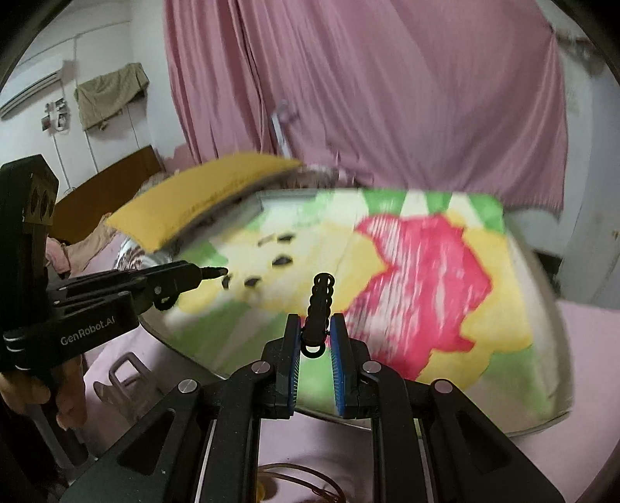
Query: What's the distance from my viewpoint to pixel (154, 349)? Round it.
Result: 18 centimeters
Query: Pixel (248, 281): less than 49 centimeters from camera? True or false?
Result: true
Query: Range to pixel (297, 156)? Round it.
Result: 128 centimeters
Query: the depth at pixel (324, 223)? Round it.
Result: 29 centimeters
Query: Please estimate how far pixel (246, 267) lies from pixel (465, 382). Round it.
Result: 23 centimeters
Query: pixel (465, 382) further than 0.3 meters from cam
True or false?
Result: false
